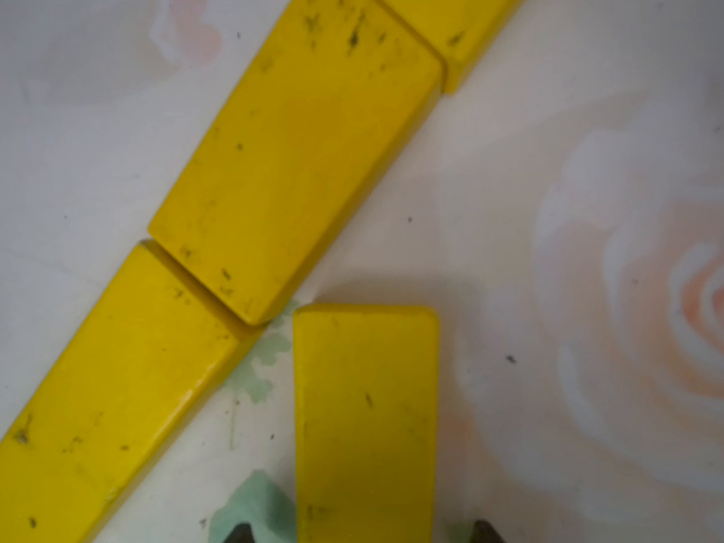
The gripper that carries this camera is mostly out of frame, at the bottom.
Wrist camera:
Along the tool axis, the shorter yellow block at column 338, row 90 sits beyond the tool tip by 2.3 cm.
The lateral shift required before the jaws line up with the shorter yellow block at column 338, row 90 is 0.5 cm left.
The horizontal offset in the image from the tool tip to the separate yellow block at column 159, row 342 is 4.5 cm left.
